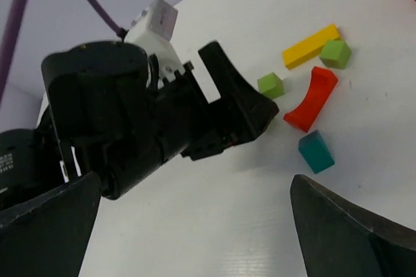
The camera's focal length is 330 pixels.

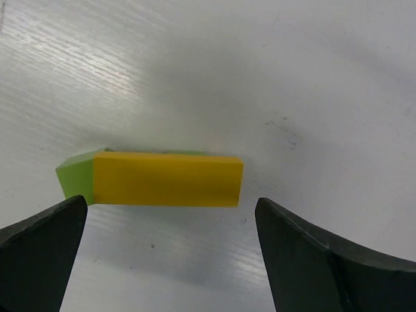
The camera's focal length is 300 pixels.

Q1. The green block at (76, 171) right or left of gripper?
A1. Left

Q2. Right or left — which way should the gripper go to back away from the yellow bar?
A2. Right

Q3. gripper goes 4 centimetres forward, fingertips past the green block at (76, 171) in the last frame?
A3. Yep

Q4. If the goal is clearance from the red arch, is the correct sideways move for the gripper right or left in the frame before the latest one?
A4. Left

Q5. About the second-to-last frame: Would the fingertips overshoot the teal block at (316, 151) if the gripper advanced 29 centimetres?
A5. Yep

